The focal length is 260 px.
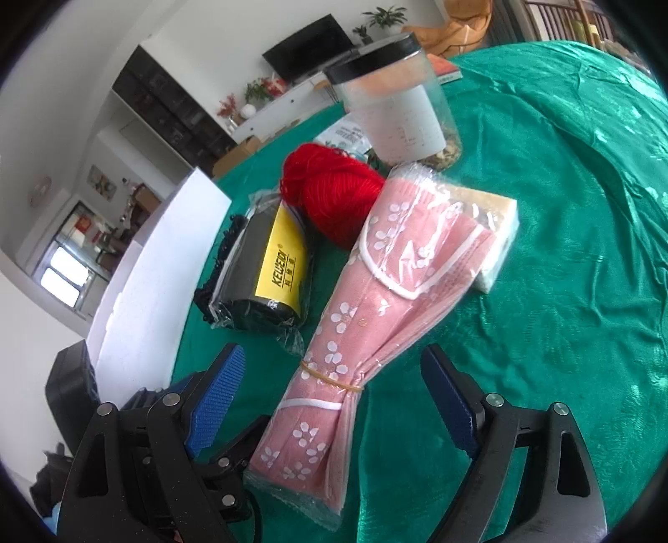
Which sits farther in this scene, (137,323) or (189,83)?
(189,83)

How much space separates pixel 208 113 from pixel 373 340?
348.4 centimetres

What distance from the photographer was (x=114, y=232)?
357.8cm

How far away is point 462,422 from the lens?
66mm

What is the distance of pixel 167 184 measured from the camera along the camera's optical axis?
11.889ft

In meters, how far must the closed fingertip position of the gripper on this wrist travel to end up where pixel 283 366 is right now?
0.07

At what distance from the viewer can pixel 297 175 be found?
19.5 centimetres

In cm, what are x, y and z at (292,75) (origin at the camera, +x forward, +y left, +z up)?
(217.9, 42.4, 221.6)

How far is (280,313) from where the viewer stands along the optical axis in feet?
0.54

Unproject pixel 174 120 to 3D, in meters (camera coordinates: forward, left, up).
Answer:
(2.465, 2.059, 2.071)

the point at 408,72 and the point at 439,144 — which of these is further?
the point at 439,144

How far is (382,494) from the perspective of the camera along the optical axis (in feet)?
0.31

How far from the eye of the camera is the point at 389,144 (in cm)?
18.6

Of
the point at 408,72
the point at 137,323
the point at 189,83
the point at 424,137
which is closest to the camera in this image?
the point at 408,72

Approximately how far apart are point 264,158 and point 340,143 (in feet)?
0.89

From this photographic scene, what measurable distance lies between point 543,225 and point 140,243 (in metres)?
0.73

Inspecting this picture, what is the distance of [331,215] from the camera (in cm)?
16.5

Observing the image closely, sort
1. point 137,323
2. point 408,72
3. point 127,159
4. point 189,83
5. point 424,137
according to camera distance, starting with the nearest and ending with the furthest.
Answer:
point 408,72, point 424,137, point 137,323, point 189,83, point 127,159

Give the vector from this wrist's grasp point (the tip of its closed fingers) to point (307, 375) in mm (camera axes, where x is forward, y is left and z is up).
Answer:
(-23, 11, -6)

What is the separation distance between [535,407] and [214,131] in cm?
360.0

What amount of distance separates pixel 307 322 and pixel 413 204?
0.11 meters

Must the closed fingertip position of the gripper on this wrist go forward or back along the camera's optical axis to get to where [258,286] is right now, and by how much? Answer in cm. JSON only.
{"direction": "forward", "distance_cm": 3.2}

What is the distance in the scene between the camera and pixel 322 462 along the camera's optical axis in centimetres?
9.4

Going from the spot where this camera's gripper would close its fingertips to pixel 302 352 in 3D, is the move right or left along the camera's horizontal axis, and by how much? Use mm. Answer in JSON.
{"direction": "left", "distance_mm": 21}

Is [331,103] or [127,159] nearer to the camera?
[331,103]

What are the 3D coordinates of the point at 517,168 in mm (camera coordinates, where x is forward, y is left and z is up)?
(149, -145, 85)

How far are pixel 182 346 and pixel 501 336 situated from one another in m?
0.33
